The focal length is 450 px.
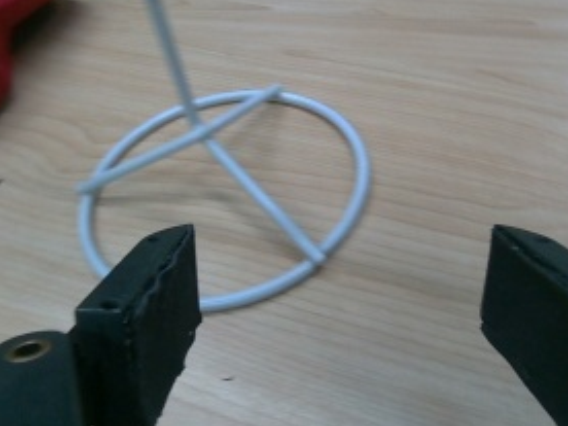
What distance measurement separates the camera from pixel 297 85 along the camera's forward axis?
0.26m

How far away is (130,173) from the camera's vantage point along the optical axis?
0.749 ft

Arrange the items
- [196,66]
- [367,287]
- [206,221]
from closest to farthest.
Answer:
[367,287] < [206,221] < [196,66]

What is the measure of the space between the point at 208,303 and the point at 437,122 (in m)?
0.14

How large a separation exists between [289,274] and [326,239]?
2.1cm

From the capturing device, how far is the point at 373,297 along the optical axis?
0.16 m

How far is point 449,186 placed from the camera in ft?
0.62

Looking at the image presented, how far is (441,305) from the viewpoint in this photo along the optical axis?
0.15m

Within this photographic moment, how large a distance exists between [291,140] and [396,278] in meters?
0.09

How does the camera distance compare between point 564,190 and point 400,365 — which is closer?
point 400,365

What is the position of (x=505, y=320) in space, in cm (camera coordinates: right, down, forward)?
(4.5, 2.2, 8.9)

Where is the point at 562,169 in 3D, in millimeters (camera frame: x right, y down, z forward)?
(119, -18, 185)

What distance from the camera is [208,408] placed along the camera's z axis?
146 millimetres

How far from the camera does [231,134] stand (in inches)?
9.29

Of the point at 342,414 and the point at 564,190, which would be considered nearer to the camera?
the point at 342,414

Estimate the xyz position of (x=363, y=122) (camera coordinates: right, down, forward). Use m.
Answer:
(0.040, -0.046, 0.226)

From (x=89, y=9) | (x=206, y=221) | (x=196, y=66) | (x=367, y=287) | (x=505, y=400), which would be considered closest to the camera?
(x=505, y=400)

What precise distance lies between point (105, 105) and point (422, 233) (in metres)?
0.20

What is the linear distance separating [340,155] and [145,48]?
18.1 cm

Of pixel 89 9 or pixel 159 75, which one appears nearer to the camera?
pixel 159 75

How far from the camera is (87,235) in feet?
0.66

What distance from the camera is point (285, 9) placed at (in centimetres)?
32.0
